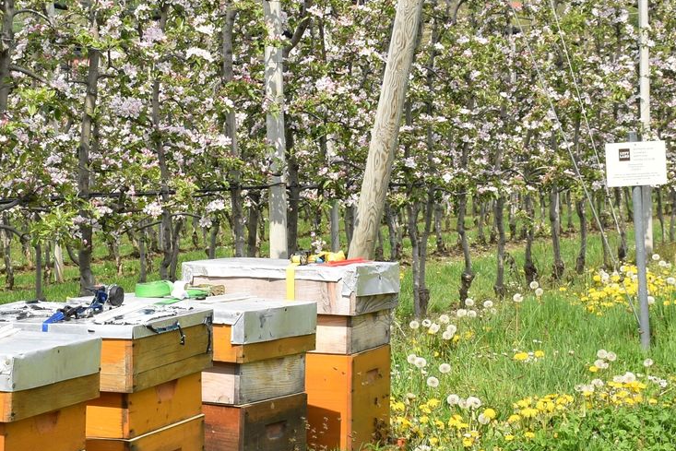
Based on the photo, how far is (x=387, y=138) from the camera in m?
11.9

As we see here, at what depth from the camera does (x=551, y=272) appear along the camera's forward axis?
27.8 meters

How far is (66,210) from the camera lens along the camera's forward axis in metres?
10.0

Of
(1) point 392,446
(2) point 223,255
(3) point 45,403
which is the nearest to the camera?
(3) point 45,403

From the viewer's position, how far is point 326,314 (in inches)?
316

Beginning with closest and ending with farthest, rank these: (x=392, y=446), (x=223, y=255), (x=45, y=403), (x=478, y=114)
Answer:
(x=45, y=403) → (x=392, y=446) → (x=478, y=114) → (x=223, y=255)

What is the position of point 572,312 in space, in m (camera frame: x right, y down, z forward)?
(2.77, 1.03, 14.63)

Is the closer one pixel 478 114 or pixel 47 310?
pixel 47 310

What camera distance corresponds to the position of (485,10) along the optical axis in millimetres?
20359

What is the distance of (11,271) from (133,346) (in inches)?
788

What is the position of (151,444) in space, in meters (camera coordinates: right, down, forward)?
(-0.95, 1.11, 6.02)

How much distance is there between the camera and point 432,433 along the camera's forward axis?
9405 mm

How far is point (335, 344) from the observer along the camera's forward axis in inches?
316

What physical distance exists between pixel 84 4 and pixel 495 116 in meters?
11.2

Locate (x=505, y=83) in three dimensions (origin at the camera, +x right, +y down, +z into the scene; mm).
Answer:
(3084, -2647, 22430)

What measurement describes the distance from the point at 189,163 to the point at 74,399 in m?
12.7

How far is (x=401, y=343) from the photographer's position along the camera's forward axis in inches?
527

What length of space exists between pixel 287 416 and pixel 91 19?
651 cm

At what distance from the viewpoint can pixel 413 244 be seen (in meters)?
18.4

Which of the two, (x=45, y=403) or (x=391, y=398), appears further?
(x=391, y=398)

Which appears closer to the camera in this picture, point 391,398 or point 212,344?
point 212,344

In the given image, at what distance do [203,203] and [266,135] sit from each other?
186 cm

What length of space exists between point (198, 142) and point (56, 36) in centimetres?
206
